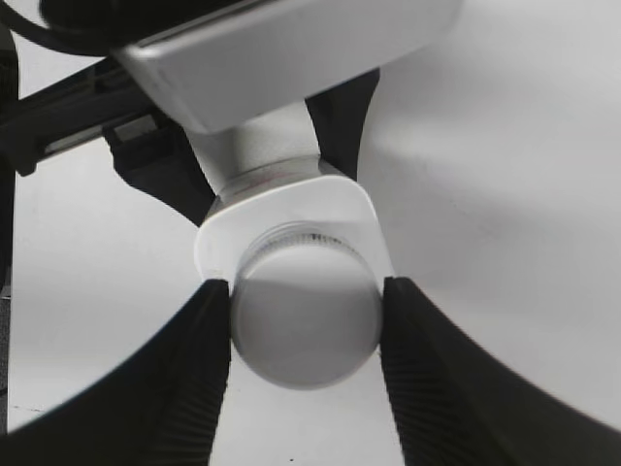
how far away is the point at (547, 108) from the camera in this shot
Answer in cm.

Close to 23.8 centimetres.

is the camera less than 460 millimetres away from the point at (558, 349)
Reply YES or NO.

YES

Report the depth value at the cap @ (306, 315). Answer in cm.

Roughly 11.7 centimetres.

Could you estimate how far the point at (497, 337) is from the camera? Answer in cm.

25.8 centimetres or so.

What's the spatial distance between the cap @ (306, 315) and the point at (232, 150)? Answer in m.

~0.137 metres

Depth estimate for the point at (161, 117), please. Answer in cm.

I'd say 17.6 centimetres.

